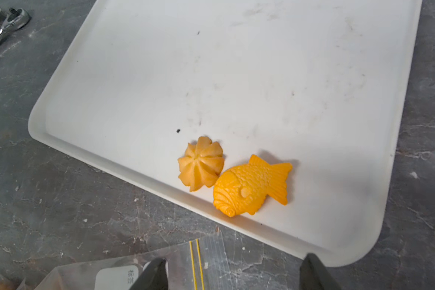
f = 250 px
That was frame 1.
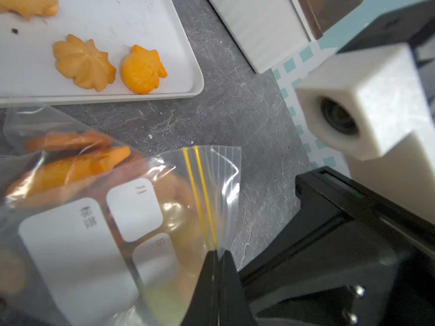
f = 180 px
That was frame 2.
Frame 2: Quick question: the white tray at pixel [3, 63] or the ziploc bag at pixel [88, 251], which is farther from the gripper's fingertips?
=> white tray
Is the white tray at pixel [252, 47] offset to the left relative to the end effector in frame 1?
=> no
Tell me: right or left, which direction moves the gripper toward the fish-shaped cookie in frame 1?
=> right
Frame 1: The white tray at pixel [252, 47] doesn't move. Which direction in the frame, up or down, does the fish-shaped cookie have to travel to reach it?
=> up
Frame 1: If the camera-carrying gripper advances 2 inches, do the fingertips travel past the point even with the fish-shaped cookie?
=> no
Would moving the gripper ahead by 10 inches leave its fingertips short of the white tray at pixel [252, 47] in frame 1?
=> no
